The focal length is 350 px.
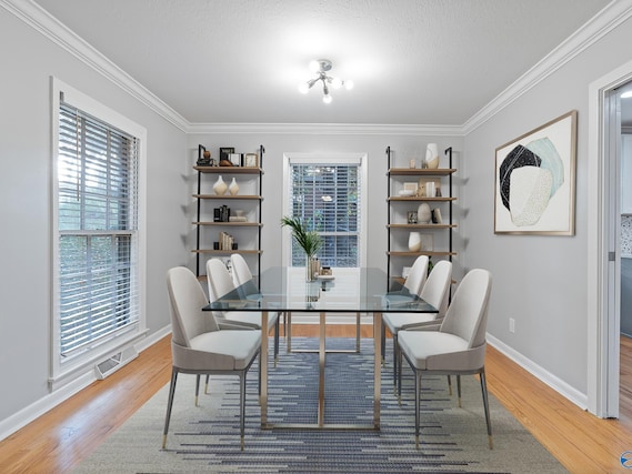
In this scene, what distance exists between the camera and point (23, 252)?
7.14 ft

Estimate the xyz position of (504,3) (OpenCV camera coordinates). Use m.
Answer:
(1.10, -1.36, 2.03)

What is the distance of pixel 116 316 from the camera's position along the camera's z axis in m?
3.17

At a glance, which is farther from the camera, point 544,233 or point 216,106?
point 216,106

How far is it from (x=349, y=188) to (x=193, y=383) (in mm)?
2966

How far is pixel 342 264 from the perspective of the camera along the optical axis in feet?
15.5

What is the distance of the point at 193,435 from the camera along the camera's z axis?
204 cm

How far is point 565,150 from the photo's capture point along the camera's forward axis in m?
2.50

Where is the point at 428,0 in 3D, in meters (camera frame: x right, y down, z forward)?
(0.65, -1.36, 2.02)

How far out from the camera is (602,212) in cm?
218

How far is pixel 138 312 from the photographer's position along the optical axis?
137 inches

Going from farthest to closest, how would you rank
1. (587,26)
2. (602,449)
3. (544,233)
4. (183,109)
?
(183,109) > (544,233) > (587,26) > (602,449)

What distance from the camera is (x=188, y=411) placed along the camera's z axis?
2.32 metres

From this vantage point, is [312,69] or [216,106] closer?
[312,69]

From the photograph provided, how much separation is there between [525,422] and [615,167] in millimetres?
1687

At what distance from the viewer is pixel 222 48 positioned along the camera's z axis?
261cm

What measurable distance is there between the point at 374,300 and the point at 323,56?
6.31 feet

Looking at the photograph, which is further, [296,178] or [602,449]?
[296,178]

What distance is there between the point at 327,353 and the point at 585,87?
9.59 feet

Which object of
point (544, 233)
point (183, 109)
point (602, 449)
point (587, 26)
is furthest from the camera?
point (183, 109)

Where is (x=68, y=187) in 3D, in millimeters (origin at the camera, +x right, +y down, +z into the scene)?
(-1765, -358, 2593)

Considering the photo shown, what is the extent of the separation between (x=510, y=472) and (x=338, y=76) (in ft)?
9.78

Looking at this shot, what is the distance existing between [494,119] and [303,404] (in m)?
3.32
